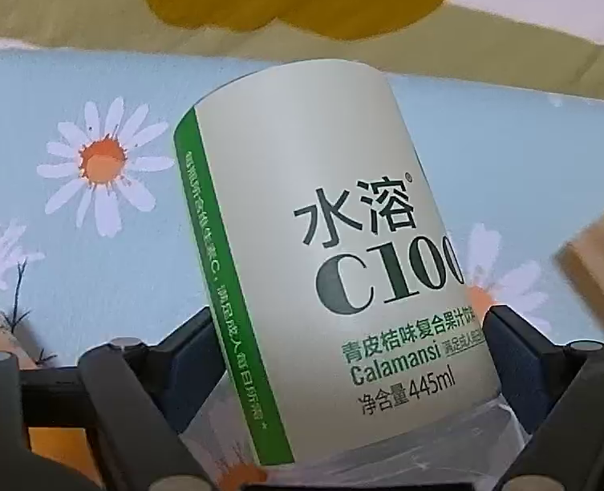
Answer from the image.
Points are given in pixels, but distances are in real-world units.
Question: How far off is the point at (294, 324) from the point at (445, 291)? Answer in a sentence.
Answer: They're about 1.2 inches apart.

Question: How far off is the point at (586, 385) from the point at (224, 159)? Answer in a sentence.
Answer: They're about 3.2 inches apart.

Question: How far off is the point at (39, 383) from the point at (328, 400)? Answer in a sentence.
Answer: They're about 2.1 inches apart.

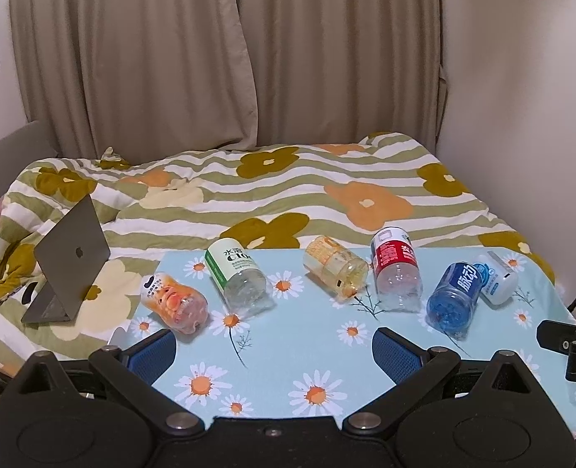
Question: How far off is the point at (336, 136) from the point at (23, 239)? Answer in a sentence.
Answer: They're about 58.9 inches apart.

Question: How far off is the point at (510, 110) from the point at (76, 308)? Answer in a sentence.
Answer: They're about 60.3 inches apart.

Question: How far off is the point at (167, 74) from the point at (227, 199)? Answer in a sentence.
Answer: They're about 30.0 inches apart.

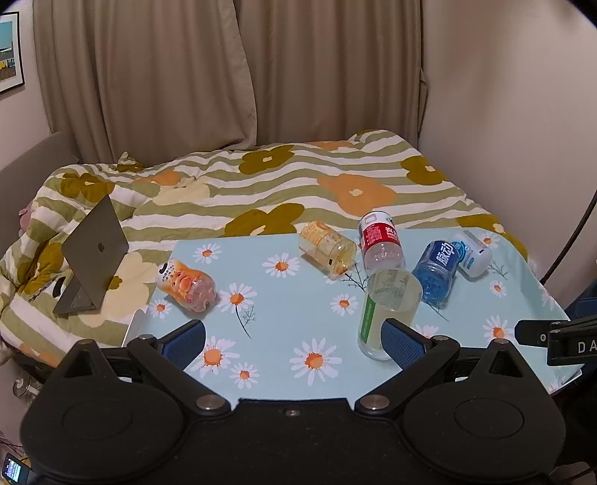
Question: How far off is the point at (329, 136) from the point at (240, 240)? Answer in a sentence.
Answer: They're about 49.1 inches apart.

Question: How far off is the point at (236, 45) from the point at (131, 80)? Answer in a sentence.
Answer: They're about 24.5 inches apart.

Question: How far off is the point at (313, 202) from the point at (181, 31)? Answer in a sentence.
Answer: They're about 44.5 inches apart.

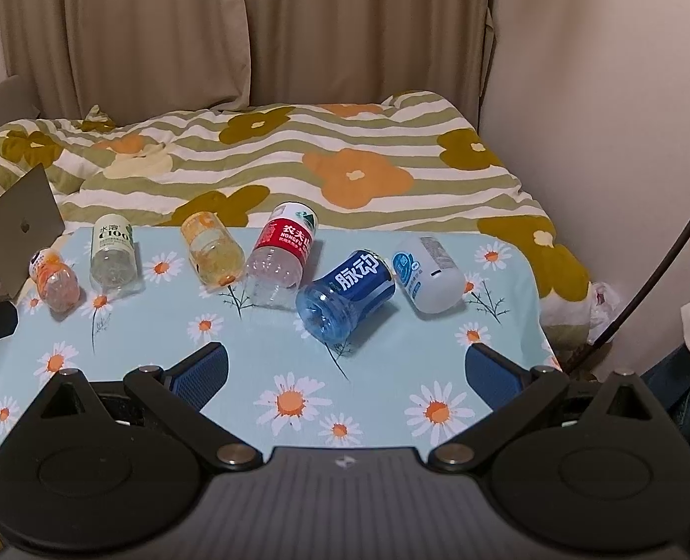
Question: How far off is the point at (634, 248) from the point at (91, 82)? Answer in a sentence.
Answer: They're about 82.9 inches apart.

Question: How far off is the point at (313, 272) from the point at (524, 270)? Answer in a sentence.
Answer: They're about 10.1 inches apart.

Question: How far off is the point at (491, 120) from the point at (112, 410)? Answer in a sentence.
Answer: They're about 60.1 inches apart.

